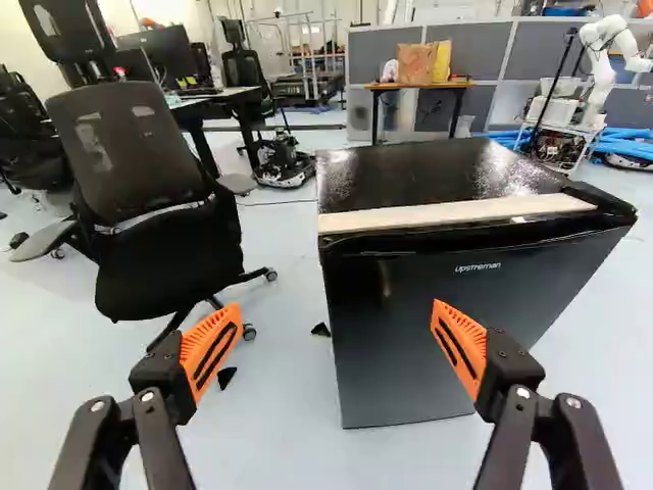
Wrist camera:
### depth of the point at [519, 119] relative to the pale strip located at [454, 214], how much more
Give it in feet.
The point at [519, 119] is farther by 7.7 feet.

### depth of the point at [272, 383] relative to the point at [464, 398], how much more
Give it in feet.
The point at [272, 383] is farther by 0.7 feet.

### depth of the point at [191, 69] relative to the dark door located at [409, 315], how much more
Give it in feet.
The point at [191, 69] is farther by 4.3 feet.

